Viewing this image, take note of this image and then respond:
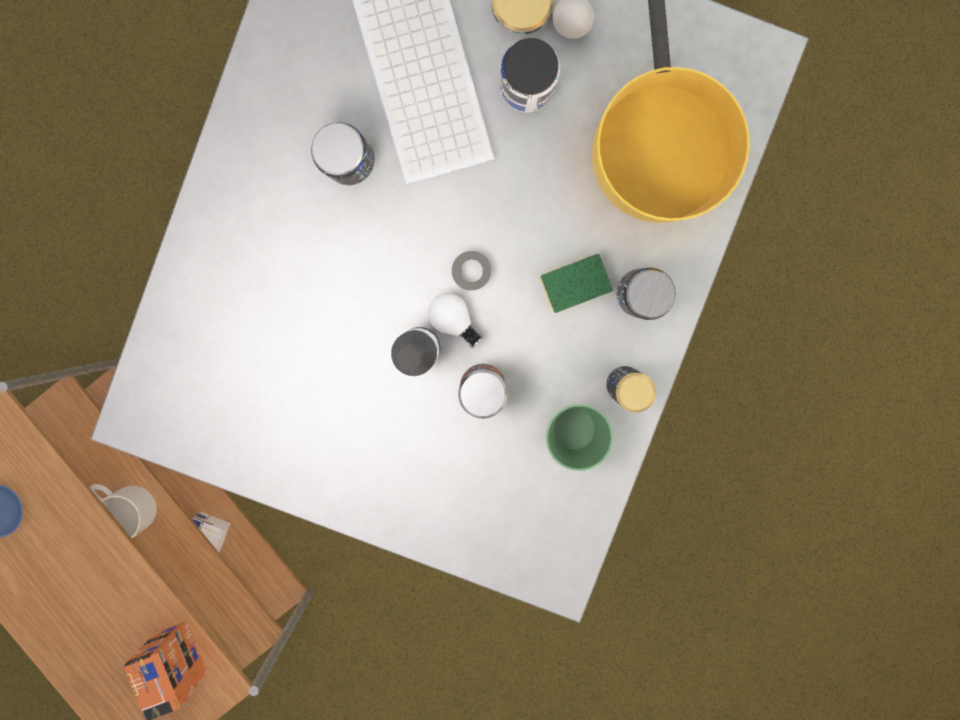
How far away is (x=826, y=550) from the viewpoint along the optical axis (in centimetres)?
260.0

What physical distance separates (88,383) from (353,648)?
2.718 feet

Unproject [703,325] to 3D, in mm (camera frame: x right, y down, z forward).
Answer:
(489, -75, 2569)

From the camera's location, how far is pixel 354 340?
1677mm

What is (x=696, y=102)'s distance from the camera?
64.93 inches

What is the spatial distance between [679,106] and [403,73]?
15.32 inches

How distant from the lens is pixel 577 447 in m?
1.681

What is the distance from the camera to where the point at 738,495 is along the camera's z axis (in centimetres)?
259.3

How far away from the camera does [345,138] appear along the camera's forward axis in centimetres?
152.4

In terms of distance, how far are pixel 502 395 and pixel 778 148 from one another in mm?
1267

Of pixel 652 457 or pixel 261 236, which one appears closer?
pixel 261 236

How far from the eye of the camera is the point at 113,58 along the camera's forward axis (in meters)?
2.537

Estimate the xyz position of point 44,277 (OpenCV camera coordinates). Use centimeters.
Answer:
(-95.2, -18.0, 256.8)

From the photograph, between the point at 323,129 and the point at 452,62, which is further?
the point at 452,62

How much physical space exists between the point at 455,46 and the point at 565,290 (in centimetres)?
37.2

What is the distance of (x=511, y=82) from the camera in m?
1.502

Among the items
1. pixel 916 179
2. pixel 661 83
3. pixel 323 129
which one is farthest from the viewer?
pixel 916 179
